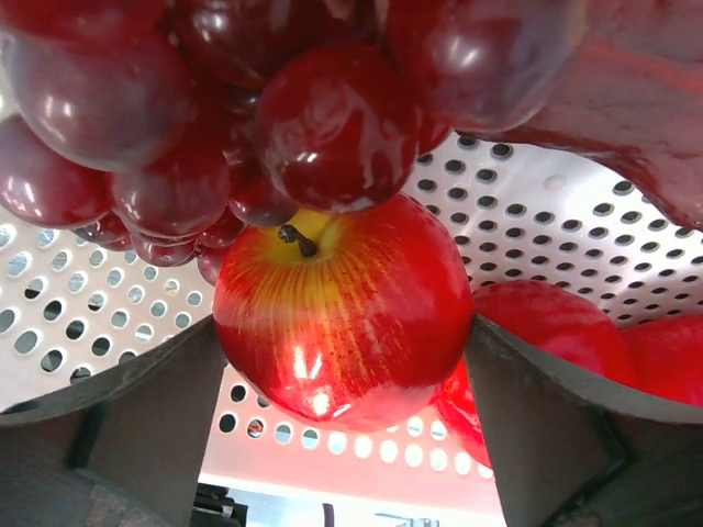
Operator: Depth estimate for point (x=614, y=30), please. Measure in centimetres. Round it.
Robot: About 9 centimetres.
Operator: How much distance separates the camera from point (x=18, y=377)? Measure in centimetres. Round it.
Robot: About 13 centimetres.
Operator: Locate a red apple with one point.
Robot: (x=342, y=309)
